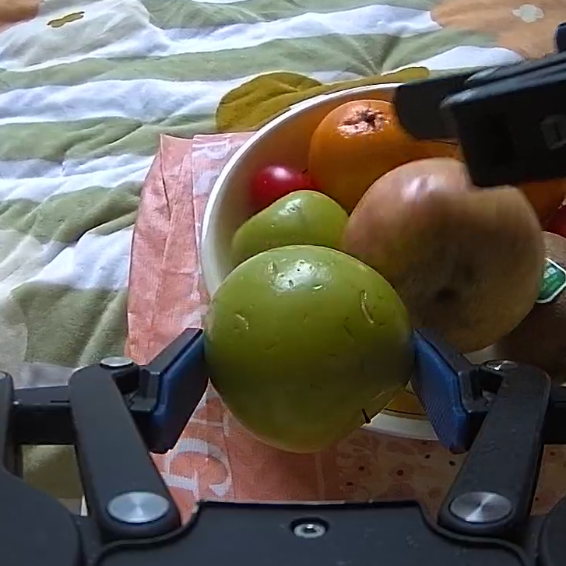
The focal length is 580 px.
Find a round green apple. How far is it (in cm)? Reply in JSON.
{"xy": [307, 349], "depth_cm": 12.2}
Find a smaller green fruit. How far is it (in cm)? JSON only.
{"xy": [287, 225], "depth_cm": 22.3}
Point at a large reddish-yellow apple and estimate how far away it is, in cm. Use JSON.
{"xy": [439, 252], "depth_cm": 16.4}
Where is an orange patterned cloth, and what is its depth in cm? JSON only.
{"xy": [166, 260], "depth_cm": 26.6}
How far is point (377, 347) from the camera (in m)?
0.13
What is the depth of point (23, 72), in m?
0.76
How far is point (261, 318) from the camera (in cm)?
12.6
